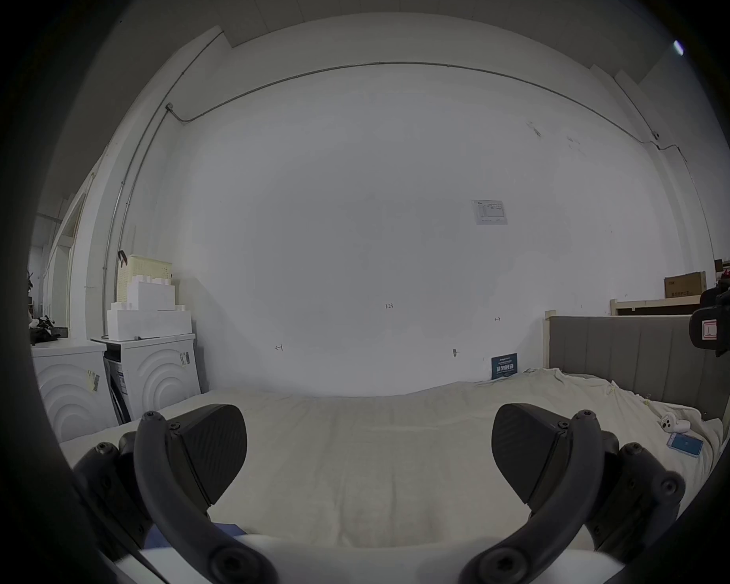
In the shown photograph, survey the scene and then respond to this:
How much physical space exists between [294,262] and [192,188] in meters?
1.279

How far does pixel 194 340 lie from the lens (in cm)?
126.6

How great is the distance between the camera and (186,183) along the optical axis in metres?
1.416

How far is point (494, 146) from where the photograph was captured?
1195 mm

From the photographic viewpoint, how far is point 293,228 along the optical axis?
125.8 cm

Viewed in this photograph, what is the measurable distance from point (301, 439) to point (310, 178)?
138.4 cm

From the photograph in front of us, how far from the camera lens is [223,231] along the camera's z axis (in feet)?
4.305

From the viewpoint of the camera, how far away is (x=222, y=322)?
125.9cm

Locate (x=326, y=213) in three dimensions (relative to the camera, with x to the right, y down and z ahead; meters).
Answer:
(-0.225, -0.462, 1.247)

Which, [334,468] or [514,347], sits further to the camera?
[514,347]

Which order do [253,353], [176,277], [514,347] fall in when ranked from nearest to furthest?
1. [514,347]
2. [253,353]
3. [176,277]

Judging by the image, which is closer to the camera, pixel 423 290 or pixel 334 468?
pixel 334 468

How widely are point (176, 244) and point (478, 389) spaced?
7.512ft

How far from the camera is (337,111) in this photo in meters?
1.329

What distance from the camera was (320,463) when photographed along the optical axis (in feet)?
1.650

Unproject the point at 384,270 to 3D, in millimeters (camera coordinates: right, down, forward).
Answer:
(105, -114, 1191)

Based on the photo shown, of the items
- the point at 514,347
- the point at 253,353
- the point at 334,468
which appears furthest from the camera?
the point at 253,353

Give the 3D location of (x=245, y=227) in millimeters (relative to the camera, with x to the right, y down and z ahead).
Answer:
(-779, -422, 1294)

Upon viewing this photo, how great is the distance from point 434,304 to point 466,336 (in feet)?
0.842

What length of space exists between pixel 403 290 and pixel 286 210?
0.855m

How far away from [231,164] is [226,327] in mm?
1233

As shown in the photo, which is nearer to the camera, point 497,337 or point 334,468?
point 334,468

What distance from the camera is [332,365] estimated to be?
3.840 ft
